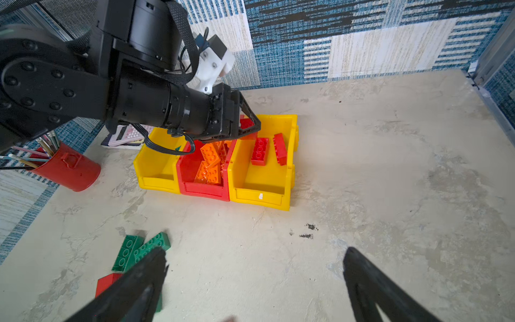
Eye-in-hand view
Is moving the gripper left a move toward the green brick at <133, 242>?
Yes
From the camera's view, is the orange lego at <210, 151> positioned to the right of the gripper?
No
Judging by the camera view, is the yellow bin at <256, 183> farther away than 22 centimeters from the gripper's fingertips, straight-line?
Yes
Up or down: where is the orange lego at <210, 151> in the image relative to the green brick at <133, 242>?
Up
